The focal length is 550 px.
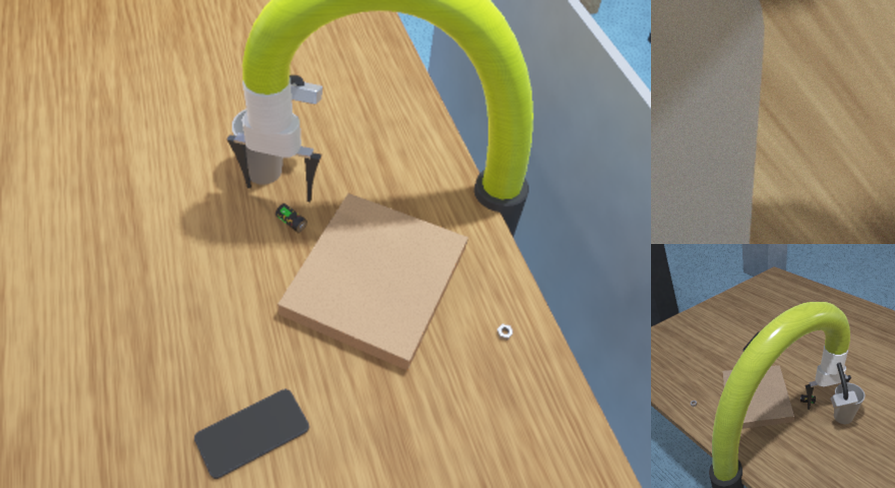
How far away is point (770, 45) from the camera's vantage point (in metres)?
0.152

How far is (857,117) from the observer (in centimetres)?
15.9

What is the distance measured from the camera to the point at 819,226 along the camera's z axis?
7.04 inches

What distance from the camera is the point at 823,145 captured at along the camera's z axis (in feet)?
0.540

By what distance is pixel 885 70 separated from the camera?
0.495 ft

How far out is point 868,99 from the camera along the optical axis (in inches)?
6.13

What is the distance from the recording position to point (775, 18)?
0.148 m
